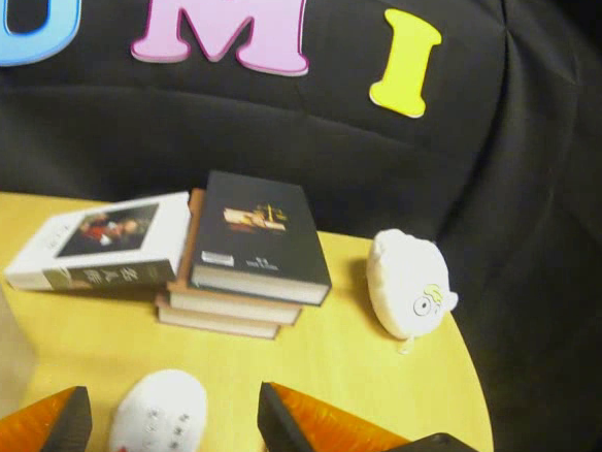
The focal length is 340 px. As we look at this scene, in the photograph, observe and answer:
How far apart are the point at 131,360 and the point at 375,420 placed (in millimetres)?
324

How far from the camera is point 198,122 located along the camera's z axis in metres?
0.686

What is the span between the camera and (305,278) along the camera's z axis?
394 mm

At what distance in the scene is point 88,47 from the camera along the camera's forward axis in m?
0.509

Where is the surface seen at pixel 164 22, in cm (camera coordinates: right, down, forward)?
(-22.0, -48.5, 53.2)

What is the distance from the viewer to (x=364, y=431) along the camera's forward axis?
9.8 cm

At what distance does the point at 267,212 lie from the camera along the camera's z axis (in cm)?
51.5

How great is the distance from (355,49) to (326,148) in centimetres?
28.9

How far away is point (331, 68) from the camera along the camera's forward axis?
0.689 m

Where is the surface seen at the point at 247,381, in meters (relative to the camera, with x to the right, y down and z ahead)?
(-0.051, 0.213, 0.366)

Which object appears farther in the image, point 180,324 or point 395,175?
point 395,175

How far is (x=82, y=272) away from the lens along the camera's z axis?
356mm

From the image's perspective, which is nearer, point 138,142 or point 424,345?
point 424,345

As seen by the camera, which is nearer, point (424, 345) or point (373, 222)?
point (424, 345)

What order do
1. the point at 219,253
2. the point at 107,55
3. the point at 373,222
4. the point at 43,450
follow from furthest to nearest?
the point at 373,222, the point at 107,55, the point at 219,253, the point at 43,450

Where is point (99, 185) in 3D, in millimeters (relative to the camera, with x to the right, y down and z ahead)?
(-469, -123, 698)

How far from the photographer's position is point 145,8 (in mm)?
501

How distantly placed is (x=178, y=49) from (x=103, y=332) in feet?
2.050

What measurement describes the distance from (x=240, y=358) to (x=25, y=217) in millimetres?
551

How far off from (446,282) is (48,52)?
0.908m

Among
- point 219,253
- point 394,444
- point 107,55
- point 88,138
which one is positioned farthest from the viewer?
point 88,138

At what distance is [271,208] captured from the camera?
0.529 m

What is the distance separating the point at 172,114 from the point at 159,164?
5.61 inches
